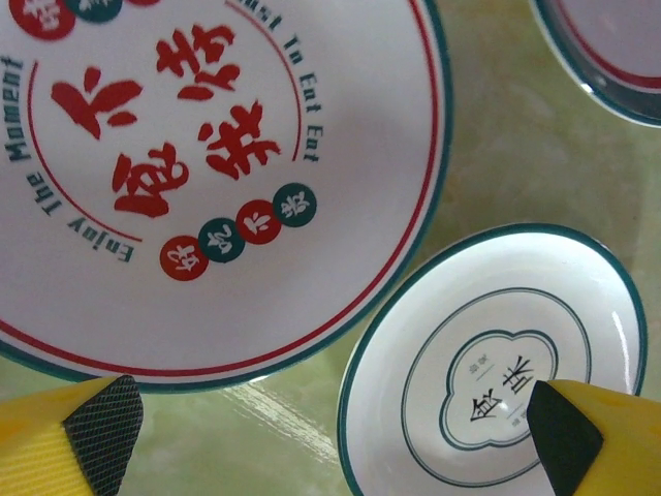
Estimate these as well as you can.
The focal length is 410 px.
How much space is there between your fingertips and the red-patterned plate @ <206, 155>?
(a) 104 mm
(b) 52 mm
(c) 207 mm
(d) 413 mm

a

Determine if the end effector, advanced 150 mm along its pointing direction, would still be short of the motif plate @ <496, 361>.
(a) No
(b) Yes

a

What side-to-side motion aligns the claw with the motif plate @ <496, 361>?
(a) left 86 mm
(b) right 86 mm

b

